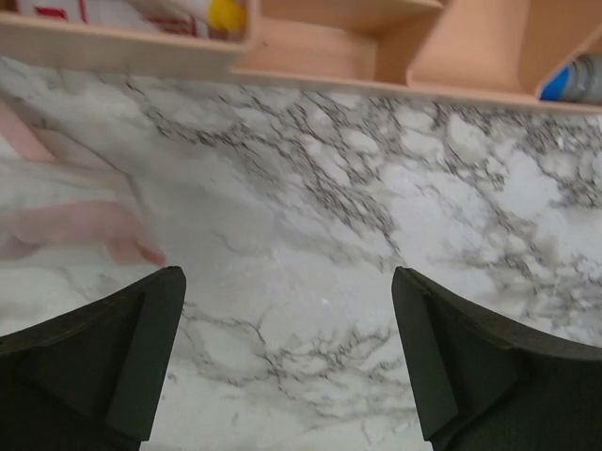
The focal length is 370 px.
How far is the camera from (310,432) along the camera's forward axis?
260 mm

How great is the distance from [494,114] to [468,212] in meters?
0.066

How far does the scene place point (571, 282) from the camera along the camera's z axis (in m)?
0.308

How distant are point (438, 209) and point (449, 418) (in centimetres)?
17.0

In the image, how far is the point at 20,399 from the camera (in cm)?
6.3

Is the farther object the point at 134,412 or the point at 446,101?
the point at 446,101

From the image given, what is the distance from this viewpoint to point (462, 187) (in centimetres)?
24.4

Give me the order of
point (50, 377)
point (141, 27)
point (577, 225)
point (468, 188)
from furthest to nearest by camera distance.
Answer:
point (577, 225) > point (468, 188) > point (141, 27) > point (50, 377)

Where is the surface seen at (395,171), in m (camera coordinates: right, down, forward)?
(0.056, -0.036, 0.224)

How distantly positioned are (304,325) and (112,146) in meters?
0.148

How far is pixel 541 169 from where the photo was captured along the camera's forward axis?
0.862 ft

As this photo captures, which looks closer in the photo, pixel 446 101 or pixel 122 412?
pixel 122 412

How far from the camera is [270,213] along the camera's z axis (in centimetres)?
20.6

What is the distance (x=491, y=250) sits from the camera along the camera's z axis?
268 millimetres

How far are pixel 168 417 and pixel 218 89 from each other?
0.191 meters

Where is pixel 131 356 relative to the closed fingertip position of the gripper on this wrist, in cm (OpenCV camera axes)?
(-4.2, 1.7, -4.7)

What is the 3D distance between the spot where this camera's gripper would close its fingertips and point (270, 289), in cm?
7.3

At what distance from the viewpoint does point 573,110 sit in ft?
0.672

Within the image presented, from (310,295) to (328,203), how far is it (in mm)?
59

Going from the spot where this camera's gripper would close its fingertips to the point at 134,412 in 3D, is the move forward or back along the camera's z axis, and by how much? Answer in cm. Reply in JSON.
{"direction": "back", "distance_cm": 4.5}

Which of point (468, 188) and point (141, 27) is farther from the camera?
point (468, 188)

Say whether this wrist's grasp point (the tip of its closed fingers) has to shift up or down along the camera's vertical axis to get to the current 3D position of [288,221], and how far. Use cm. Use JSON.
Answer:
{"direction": "up", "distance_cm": 2.4}

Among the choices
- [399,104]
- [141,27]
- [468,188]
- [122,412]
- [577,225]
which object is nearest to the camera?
[122,412]

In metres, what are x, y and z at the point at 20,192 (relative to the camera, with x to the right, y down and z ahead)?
(-0.100, -0.013, 0.128)

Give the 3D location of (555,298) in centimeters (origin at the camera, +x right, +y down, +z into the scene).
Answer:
(21.1, 5.7, 30.6)

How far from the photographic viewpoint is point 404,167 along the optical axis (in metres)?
0.226

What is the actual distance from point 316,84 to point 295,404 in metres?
0.202
